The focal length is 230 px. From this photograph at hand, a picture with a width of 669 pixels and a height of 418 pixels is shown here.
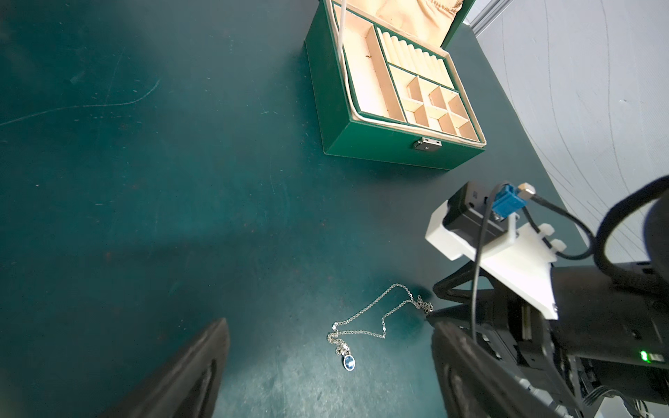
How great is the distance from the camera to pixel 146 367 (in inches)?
5.48

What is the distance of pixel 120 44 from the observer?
0.20 metres

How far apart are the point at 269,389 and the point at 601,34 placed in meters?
0.88

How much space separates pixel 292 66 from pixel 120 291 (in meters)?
0.26

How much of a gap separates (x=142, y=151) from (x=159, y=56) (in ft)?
0.31

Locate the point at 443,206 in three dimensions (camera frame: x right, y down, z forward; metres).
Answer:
(0.086, 0.003, 0.179)

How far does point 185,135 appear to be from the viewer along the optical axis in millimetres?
198

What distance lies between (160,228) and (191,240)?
2.1cm

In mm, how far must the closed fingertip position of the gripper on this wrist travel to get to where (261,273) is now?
108

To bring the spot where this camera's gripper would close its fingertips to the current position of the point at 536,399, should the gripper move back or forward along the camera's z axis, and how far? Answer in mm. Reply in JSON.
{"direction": "back", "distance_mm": 38}

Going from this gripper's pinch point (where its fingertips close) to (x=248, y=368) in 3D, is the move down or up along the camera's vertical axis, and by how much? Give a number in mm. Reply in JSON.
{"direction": "down", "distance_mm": 57}

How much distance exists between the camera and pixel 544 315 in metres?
0.16

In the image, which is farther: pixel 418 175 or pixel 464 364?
pixel 418 175

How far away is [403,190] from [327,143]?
115 mm

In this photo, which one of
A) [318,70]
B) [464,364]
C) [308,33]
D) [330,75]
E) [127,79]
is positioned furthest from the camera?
[308,33]

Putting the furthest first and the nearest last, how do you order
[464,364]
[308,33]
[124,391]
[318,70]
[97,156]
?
[308,33]
[318,70]
[97,156]
[124,391]
[464,364]

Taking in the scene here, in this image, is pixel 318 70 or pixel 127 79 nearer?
pixel 127 79

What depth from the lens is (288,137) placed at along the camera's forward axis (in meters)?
0.25

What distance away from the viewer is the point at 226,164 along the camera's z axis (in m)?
0.20

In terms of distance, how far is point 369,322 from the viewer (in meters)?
0.22

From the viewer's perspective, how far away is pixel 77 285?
0.14 m

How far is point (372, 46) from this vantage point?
288mm

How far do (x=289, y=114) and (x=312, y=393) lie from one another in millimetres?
241

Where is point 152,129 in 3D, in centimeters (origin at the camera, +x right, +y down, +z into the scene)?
(-14.3, -5.4, 18.7)

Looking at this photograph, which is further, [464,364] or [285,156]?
[285,156]

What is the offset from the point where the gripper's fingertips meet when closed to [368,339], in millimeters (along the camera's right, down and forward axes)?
(33, 65, 115)

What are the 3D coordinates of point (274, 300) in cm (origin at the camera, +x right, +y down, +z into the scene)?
(-4.4, 7.3, 18.5)
